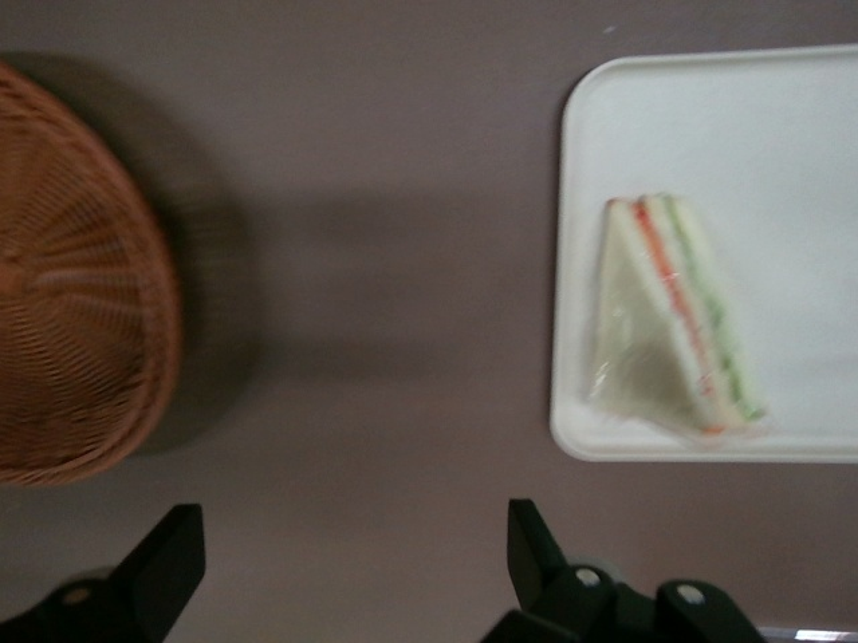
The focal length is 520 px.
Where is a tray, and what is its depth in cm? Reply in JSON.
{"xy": [746, 133], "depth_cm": 31.1}
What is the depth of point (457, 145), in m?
0.33
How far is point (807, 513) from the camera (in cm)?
39.6
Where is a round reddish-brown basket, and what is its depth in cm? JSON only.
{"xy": [90, 315], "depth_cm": 37.3}
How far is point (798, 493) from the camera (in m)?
0.39
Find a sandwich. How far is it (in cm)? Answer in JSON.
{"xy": [672, 365], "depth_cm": 34.1}
